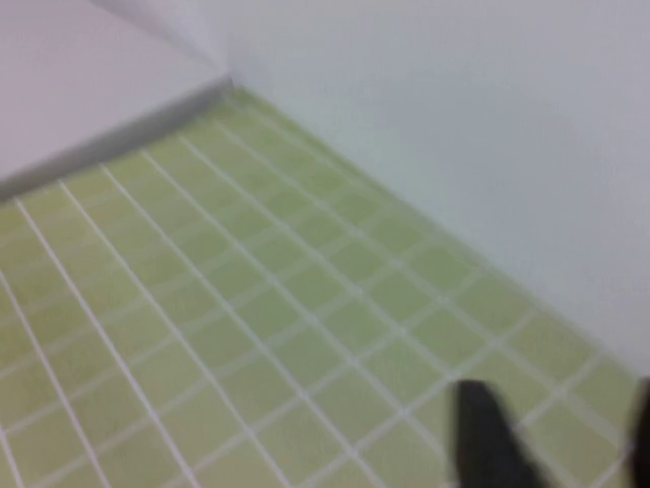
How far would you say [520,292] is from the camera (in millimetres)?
466

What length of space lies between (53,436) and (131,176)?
1.005 ft

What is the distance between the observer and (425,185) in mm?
501

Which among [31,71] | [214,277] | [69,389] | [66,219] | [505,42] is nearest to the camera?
[505,42]

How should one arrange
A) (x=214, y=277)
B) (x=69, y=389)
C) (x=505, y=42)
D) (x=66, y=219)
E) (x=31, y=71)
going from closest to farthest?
1. (x=505, y=42)
2. (x=69, y=389)
3. (x=214, y=277)
4. (x=66, y=219)
5. (x=31, y=71)

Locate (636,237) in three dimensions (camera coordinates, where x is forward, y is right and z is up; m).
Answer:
(0.354, 0.183, 0.009)

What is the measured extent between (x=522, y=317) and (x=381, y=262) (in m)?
0.119

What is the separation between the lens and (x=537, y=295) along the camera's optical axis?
45.2cm

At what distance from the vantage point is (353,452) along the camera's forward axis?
38.0cm

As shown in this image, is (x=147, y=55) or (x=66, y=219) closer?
(x=66, y=219)

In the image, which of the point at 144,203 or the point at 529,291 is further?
the point at 144,203

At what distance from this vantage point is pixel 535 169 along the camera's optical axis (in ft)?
1.290

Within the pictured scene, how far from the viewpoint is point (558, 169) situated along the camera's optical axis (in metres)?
0.378

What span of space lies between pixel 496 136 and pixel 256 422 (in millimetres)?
245

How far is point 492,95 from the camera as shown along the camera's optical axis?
15.49 inches

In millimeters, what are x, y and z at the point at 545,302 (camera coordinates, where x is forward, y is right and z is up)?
(449, 166, -36)

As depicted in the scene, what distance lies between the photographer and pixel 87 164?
25.65 inches

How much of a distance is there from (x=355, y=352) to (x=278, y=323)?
64 millimetres

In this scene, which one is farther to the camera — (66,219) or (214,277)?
(66,219)

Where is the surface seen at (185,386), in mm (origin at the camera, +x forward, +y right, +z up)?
(424, -91, -92)

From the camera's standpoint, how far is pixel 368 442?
1.262 ft

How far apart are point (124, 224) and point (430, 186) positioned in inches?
11.08

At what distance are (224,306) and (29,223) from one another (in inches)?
9.04
